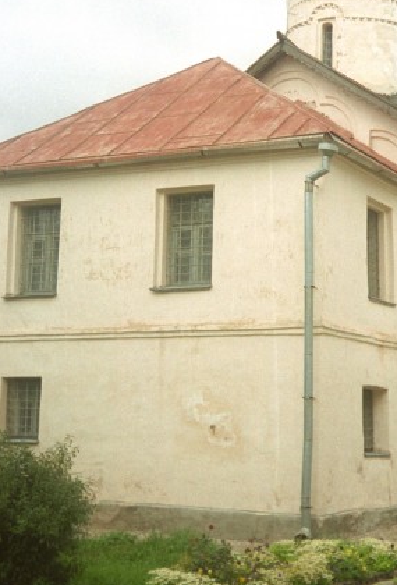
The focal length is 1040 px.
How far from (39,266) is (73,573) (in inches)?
283

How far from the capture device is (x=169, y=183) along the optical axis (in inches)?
590

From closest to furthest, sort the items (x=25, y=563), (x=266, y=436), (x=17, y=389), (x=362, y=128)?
(x=25, y=563), (x=266, y=436), (x=17, y=389), (x=362, y=128)

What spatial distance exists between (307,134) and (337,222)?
1377mm

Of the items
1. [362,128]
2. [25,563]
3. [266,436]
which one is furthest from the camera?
[362,128]

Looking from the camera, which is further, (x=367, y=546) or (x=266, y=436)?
(x=266, y=436)

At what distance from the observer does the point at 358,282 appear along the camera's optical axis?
14897 mm

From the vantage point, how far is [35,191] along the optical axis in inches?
635

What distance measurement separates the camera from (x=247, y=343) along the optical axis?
13.9 m

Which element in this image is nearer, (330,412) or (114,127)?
(330,412)

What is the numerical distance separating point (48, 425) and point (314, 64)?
9.20m

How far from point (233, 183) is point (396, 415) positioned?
445 centimetres

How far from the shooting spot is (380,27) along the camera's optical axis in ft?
75.7

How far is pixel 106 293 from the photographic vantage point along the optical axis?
15219 mm

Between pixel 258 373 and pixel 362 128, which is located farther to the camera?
pixel 362 128

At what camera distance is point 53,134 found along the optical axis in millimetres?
17130

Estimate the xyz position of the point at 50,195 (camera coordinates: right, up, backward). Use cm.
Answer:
(-226, 148, -1600)

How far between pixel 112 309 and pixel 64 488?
5.70 meters

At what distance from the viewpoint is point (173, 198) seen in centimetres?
1523

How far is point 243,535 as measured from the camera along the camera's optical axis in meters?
13.4

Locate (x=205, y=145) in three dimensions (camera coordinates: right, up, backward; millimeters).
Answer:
(97, 2058, -14530)

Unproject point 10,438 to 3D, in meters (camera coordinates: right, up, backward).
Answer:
(-2.78, -2.14, -15.73)

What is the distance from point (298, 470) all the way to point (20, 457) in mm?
4725
